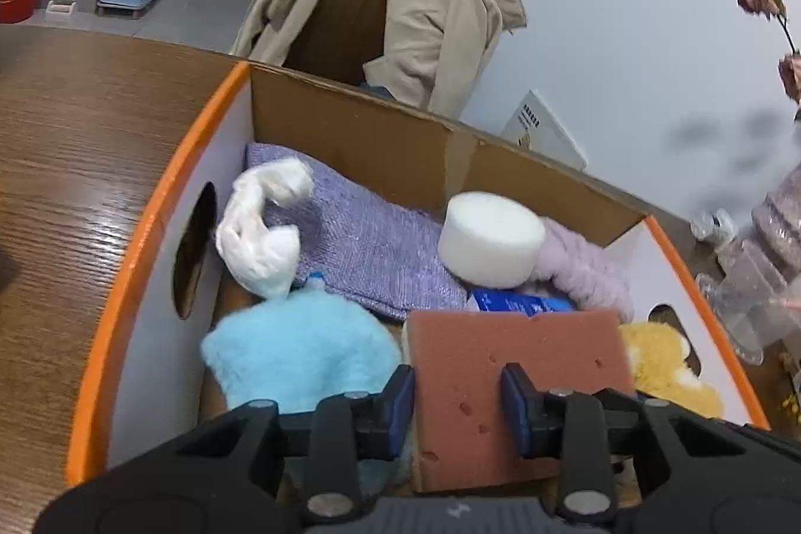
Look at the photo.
the on-screen vertical direction for getting the white round sponge to the light blue plush at (297, 350) is down
If the robot picked up the white round sponge, it would carry it to the yellow plush at (657, 350) by moving it to the right in the frame.
The answer for where the purple knit is vertically in the image relative to the yellow plush at (657, 350) is up.
Pushing the light blue plush at (297, 350) to the yellow plush at (657, 350) moves it, in depth from the camera, farther
The side of the image the white round sponge must move toward to reach the light blue plush at (297, 350) is the left.
